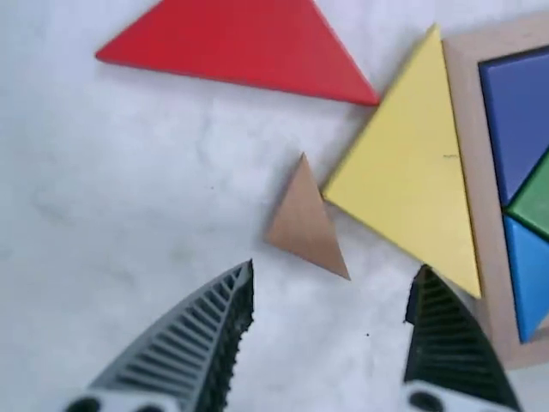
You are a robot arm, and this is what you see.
Input: Checking: how far is the red triangle at [236, 41] from my camera right now?
Output: 12.7 cm
Input: Checking: how far is the yellow triangle at [411, 167] from my camera right now?
Output: 13.3 cm
Input: Checking: how far is the small tan triangle at [302, 219] from my camera right now?
Output: 13.8 cm
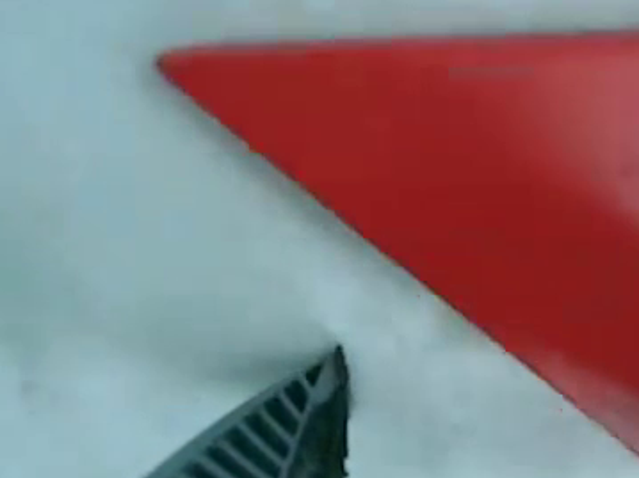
Input: Checking: how far is the red triangle at [570, 167] from my camera right now?
Output: 9.5 cm
Input: Checking: how far is the surface at [111, 43] from my camera right now?
Output: 9.7 cm
Input: Checking: how far is the surface at [509, 103] from my camera right now?
Output: 9.2 cm
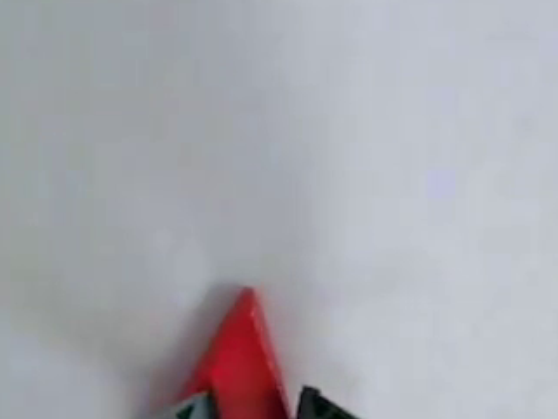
Input: Checking: how far is the red triangle at [242, 362] from my camera right now?
Output: 11.3 cm
Input: Checking: how far is the surface at [430, 4] from my camera right now?
Output: 9.9 cm
Input: Checking: how far is the surface at [75, 352] from my camera right now?
Output: 11.4 cm
